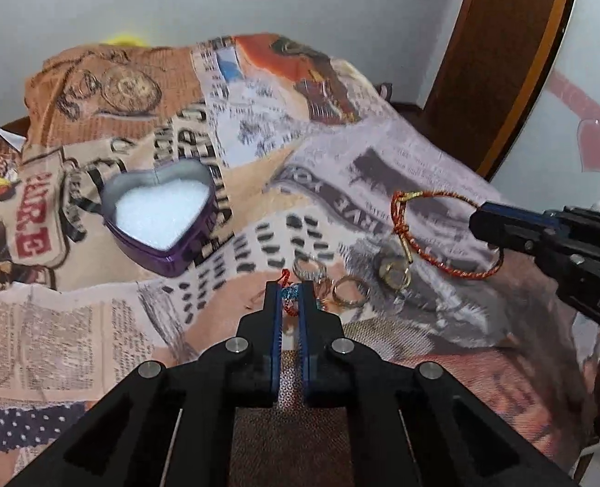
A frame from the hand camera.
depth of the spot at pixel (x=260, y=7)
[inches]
About 38.6 in from the camera.
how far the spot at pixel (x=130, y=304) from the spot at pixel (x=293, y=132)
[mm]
roughly 233 mm
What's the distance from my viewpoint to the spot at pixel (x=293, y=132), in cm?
I'd estimate 29.1 cm.
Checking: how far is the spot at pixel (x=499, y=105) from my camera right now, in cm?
129.7 cm, roughly.
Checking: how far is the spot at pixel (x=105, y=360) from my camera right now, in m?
It's about 0.136 m away.
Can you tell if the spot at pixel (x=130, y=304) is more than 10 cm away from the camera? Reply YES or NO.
YES.
